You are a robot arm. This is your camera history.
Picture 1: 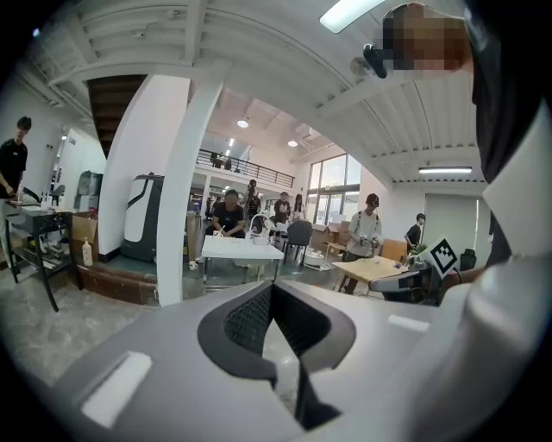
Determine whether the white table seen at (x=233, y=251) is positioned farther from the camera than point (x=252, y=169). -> no
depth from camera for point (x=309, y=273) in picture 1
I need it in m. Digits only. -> 2.14
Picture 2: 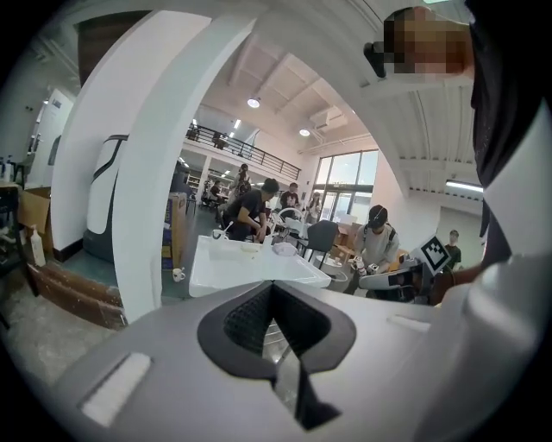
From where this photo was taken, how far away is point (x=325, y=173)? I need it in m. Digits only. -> 6.49
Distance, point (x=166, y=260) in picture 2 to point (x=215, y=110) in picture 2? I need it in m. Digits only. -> 7.07
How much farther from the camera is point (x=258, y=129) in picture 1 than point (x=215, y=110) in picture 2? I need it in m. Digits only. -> 1.62
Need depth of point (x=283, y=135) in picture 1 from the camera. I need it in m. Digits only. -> 6.92
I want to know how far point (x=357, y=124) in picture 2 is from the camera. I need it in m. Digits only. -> 4.47
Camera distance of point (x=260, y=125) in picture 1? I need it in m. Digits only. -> 6.36
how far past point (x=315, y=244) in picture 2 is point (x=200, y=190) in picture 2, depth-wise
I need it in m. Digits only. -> 3.42
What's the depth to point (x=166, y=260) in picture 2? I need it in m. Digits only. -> 0.90
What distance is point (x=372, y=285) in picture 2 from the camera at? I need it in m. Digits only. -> 0.20
